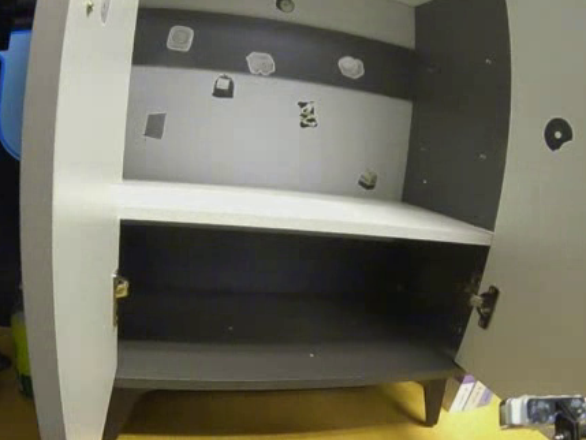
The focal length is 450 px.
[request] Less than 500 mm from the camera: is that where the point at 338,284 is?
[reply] No
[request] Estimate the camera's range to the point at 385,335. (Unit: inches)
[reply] Maybe 23.7 in.
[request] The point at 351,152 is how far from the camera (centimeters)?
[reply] That's 75.4 cm.
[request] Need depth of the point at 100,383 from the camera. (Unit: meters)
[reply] It's 0.304 m away.
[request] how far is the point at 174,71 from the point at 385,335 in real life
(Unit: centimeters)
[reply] It's about 55.6 cm.
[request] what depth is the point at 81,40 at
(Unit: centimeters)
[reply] Its depth is about 17.2 cm.
